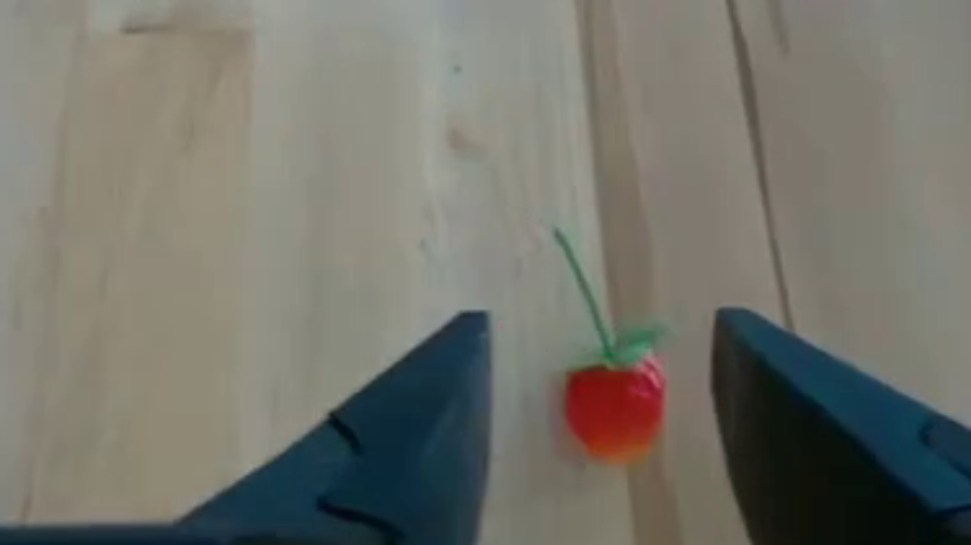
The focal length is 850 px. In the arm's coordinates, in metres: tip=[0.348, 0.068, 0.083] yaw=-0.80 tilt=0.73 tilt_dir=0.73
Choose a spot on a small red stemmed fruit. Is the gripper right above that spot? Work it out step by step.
Small red stemmed fruit: at (613, 406)
Going straight down, the gripper lands at: (570, 433)
Gap right in the picture ≈ 0.009 m
Gap up in the picture ≈ 0.005 m
Picture right, in the arm's axes = (cos(yaw), sin(yaw)) = (cos(-0.80), sin(-0.80)) = (0.697, -0.717)
Picture up, in the arm's axes = (-sin(yaw), cos(yaw)) = (0.717, 0.697)
Move = gap right × picture right + gap up × picture up = 0.009 × (0.697, -0.717) + 0.005 × (0.717, 0.697) = (0.010, -0.003) m
Goal = tip + move = (0.348, 0.068) + (0.010, -0.003) = (0.358, 0.065) m
Distance to move = √(0.010² + (-0.003)²) = 0.010 m
Lined up (within 0.02 m)? 0.010 < 0.02, so yes
